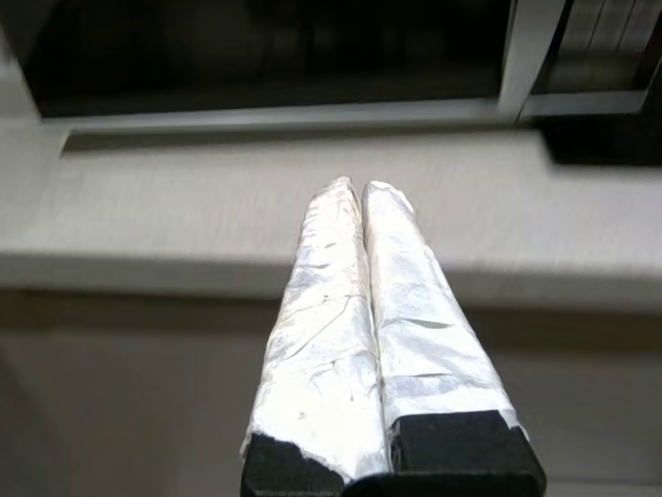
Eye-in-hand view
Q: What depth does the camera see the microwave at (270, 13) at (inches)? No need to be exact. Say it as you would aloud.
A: Fifteen inches.
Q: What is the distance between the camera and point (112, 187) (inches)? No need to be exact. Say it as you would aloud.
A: Seventeen inches.
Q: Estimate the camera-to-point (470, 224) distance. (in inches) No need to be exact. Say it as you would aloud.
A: Fifteen inches.
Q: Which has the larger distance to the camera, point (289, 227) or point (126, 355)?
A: Point (126, 355).
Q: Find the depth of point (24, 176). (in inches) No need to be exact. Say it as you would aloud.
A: Seventeen inches.
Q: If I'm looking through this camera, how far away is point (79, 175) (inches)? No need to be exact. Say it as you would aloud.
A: Seventeen inches.
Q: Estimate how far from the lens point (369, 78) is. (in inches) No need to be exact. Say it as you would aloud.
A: Seventeen inches.
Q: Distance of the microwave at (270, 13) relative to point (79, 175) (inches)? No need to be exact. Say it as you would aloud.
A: Eight inches.
